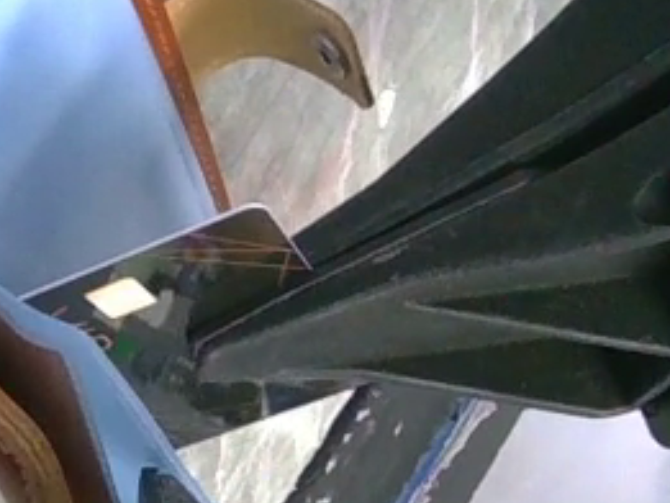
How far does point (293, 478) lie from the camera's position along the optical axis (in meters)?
0.331

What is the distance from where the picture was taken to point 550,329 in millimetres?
193

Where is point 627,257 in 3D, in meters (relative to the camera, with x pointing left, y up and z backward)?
(-0.045, -0.002, -0.191)

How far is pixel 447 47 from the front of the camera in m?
0.333

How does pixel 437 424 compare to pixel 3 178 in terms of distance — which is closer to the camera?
pixel 3 178

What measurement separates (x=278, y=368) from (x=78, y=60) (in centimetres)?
6.5

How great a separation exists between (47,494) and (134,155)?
8.2 cm

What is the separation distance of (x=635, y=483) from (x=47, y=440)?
0.594 meters

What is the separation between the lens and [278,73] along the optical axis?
0.265 meters

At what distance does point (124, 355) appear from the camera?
0.182m

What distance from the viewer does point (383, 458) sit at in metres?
0.378

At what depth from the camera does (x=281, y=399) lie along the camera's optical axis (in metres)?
0.215

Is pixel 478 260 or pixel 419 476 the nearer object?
pixel 478 260

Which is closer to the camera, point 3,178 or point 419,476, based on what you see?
point 3,178

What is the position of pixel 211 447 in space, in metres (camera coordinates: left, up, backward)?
(0.032, -0.051, -0.287)

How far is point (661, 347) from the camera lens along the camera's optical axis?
0.196m

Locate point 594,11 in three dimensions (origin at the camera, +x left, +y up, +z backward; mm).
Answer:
(-35, 34, -175)

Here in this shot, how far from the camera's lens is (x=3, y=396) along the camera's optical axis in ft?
0.511

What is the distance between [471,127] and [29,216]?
75mm

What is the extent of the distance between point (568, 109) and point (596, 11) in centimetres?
1.4

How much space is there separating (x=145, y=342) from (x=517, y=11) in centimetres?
21.8
